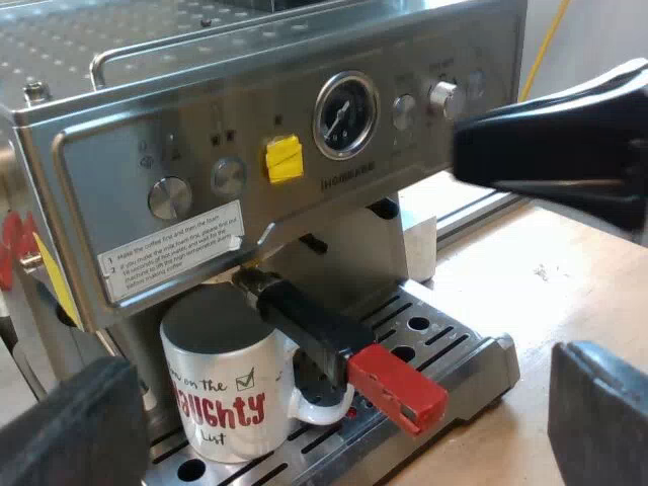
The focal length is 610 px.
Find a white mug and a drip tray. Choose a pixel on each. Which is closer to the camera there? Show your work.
White mug: pixel (239, 397), depth: about 38.1 cm
Drip tray: pixel (354, 451), depth: about 42.0 cm
Compare the depths: 38.1 < 42.0
Closer to the camera: white mug
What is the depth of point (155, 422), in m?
0.45
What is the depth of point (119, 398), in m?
0.11
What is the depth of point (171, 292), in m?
0.29
